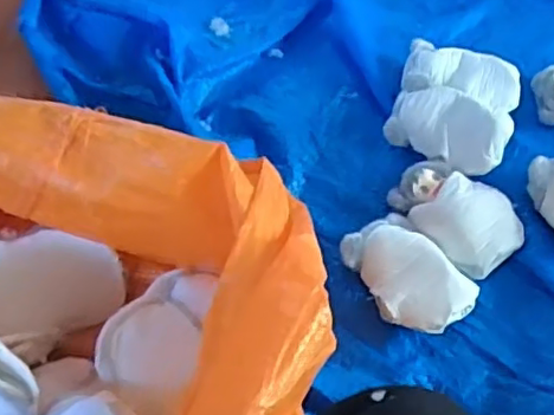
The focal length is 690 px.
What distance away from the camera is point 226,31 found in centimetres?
119.0

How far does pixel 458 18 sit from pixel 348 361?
0.656 meters

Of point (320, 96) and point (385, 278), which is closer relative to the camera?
point (385, 278)

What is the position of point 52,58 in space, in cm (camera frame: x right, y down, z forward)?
(-32.7, -22.3, 115.7)

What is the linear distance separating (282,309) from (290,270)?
0.045 metres

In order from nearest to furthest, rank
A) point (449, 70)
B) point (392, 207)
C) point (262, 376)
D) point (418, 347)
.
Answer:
point (262, 376)
point (418, 347)
point (392, 207)
point (449, 70)

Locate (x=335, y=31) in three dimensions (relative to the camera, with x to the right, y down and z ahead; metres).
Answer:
(0.102, -0.293, 1.172)

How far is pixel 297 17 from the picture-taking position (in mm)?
1194

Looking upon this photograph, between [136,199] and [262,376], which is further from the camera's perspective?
[136,199]

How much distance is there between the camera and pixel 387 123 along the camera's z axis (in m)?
1.013

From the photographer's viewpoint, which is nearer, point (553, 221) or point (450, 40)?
point (553, 221)

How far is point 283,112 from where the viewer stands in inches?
42.89

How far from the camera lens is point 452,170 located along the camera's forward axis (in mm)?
971

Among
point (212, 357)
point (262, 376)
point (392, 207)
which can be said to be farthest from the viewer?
point (392, 207)

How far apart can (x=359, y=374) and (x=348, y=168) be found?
12.64 inches

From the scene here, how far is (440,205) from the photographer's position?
92.8cm

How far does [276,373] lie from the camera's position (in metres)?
0.589

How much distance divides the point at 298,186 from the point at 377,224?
5.60 inches

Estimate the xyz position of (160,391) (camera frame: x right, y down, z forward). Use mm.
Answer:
(-118, 196, 759)

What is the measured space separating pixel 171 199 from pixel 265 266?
143 mm

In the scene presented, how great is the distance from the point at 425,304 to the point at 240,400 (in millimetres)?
324

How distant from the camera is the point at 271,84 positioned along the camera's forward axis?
1.131m

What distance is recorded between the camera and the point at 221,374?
24.40 inches
